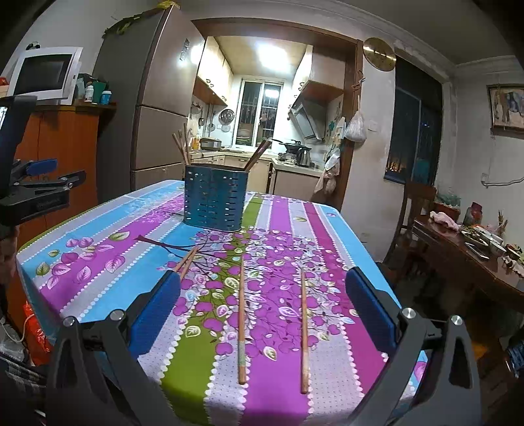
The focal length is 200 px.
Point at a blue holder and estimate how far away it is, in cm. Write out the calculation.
Location: (214, 197)
Endpoints: (184, 192), (244, 201)
Apparent span = √((244 − 184)² + (201 − 192)²) = 61 px
Physical span ≈ 14.2 cm
Distance from the camera = focal length × physical span / apparent span = 200 × 14.2 / 61 = 46.6 cm
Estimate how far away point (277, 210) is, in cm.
67.0
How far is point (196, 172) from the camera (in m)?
0.420
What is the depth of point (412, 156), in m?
1.536
